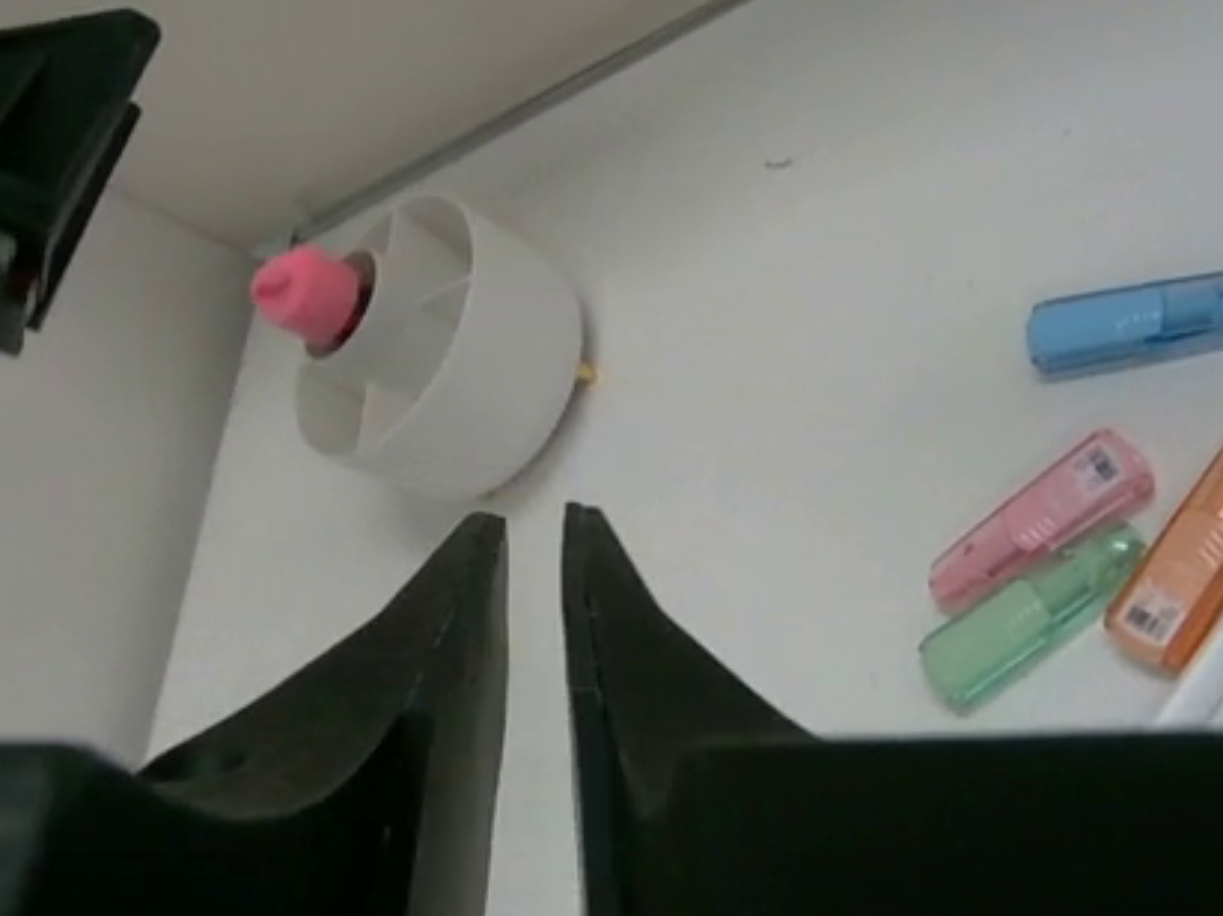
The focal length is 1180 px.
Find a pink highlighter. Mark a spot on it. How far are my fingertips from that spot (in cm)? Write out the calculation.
Where the fingertips would meet: pixel (535, 536), depth: about 14.9 cm
Pink highlighter: pixel (1096, 486), depth: about 39.2 cm
Ahead = object depth - fingertip depth = 39.2 - 14.9 = 24.3 cm
Right of the fingertips: about 17.9 cm
Down from the fingertips: about 1.5 cm
Straight-line distance = sqrt(ahead^2 + right^2 + down^2) = sqrt(24.3^2 + 17.9^2 + 1.5^2) = 30.2 cm
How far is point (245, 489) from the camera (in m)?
0.840
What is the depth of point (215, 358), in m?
0.968
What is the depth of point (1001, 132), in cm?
48.8
